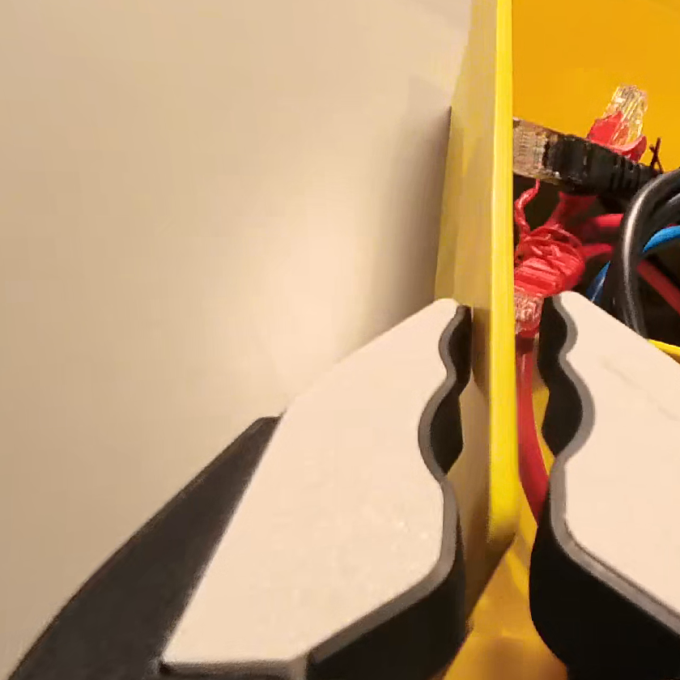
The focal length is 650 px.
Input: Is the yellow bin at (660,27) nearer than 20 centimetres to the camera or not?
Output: No
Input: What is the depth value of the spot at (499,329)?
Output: About 10.9 centimetres
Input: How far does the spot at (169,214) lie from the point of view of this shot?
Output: About 24.7 centimetres
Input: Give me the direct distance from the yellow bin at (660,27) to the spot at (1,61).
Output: About 26.1 centimetres
